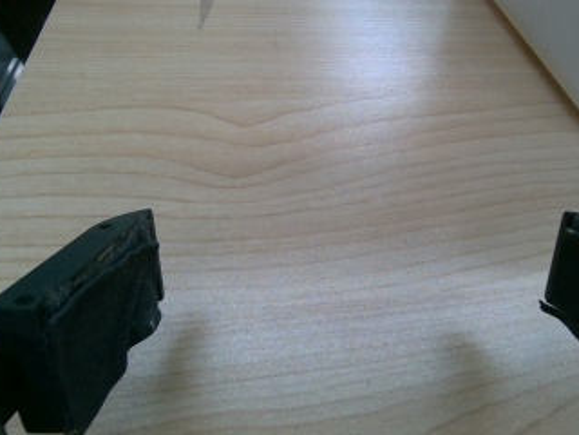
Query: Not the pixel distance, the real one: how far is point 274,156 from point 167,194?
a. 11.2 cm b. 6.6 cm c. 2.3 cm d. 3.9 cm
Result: d.
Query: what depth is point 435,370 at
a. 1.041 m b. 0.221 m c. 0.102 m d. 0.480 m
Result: c.
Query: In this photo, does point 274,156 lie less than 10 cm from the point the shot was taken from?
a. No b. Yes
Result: a.
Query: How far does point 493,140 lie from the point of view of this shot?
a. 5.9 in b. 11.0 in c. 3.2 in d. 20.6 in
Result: a.
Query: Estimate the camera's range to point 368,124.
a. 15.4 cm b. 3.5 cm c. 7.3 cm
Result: a.
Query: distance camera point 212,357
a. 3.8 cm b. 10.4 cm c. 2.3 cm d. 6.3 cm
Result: b.
